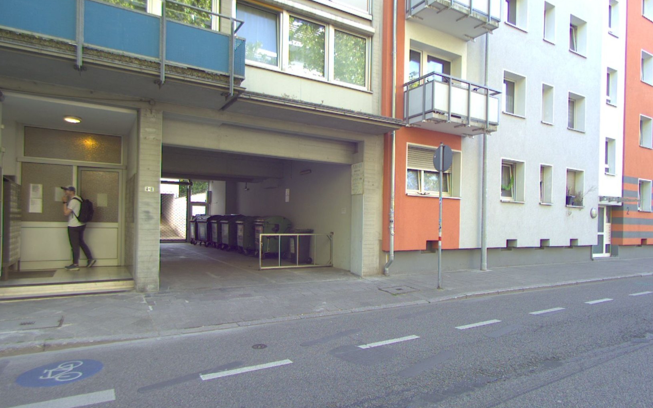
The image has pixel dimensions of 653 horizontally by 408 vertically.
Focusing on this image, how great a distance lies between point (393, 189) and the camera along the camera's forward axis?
10.4 metres

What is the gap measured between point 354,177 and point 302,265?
279 cm

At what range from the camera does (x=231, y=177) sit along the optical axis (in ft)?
53.0

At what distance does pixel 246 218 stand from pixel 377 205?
589cm

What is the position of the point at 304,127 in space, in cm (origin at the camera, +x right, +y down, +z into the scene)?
(-53, -175, 935)

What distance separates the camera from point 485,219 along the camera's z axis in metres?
12.4

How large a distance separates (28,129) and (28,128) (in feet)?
0.19

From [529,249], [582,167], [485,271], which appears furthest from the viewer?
[582,167]

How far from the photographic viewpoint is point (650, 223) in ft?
60.8

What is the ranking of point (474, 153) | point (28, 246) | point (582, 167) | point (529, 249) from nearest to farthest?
point (28, 246), point (474, 153), point (529, 249), point (582, 167)

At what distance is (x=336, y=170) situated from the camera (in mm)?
11412

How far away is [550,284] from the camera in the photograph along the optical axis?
999 centimetres

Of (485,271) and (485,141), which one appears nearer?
(485,271)

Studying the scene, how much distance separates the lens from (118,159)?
30.7ft

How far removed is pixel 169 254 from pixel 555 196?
1377 cm

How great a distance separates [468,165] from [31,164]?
11.3 m

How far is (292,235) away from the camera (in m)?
12.3

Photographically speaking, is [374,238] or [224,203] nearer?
[374,238]

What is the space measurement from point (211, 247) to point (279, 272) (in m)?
7.62

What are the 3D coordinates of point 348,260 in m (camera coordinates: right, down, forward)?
(0.60, 1.45, 10.44)

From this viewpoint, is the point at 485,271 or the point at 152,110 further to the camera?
the point at 485,271

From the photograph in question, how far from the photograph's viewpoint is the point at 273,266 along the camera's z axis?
10699 mm

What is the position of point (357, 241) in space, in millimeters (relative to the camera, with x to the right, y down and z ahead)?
(799, 943, 10148)
